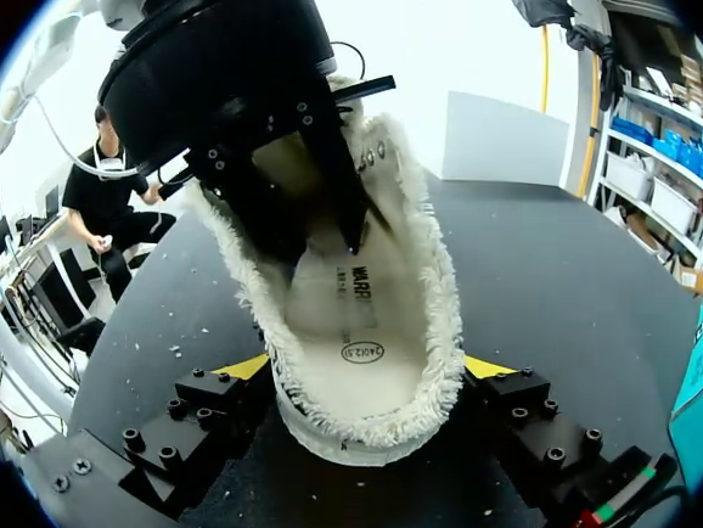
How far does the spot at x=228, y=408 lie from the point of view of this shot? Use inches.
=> Approx. 2.5 in.
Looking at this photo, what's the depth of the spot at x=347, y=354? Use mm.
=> Approx. 101 mm.
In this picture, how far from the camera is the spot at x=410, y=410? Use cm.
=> Approx. 6.8 cm.
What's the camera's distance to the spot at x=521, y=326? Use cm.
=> Approx. 13.0 cm.
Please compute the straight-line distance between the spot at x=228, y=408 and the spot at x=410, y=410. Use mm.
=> Approx. 57 mm.
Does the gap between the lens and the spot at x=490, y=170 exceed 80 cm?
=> No.
